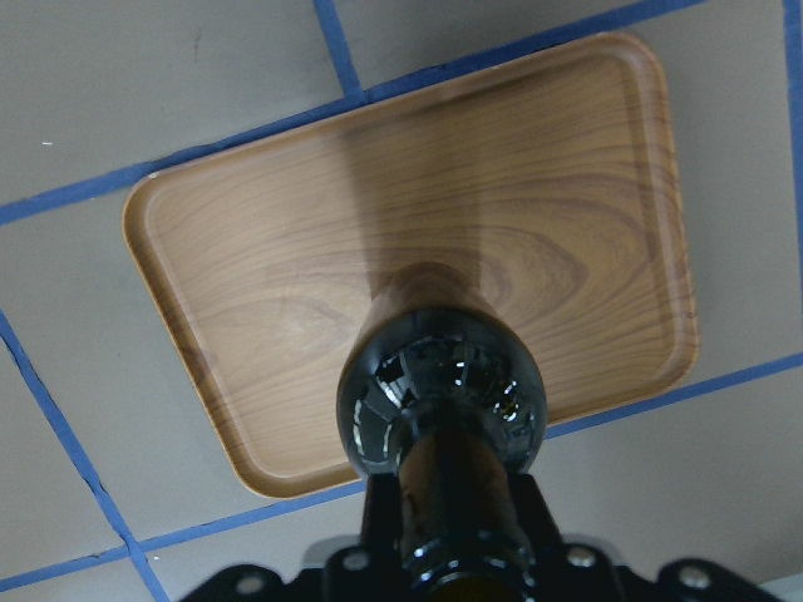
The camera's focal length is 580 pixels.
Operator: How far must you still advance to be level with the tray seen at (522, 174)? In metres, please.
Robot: 0.187 m
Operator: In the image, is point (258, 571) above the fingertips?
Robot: no
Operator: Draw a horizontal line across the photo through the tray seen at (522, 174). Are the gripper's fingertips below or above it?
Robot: below
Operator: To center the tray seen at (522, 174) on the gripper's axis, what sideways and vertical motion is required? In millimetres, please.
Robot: right by 55 mm, up by 112 mm
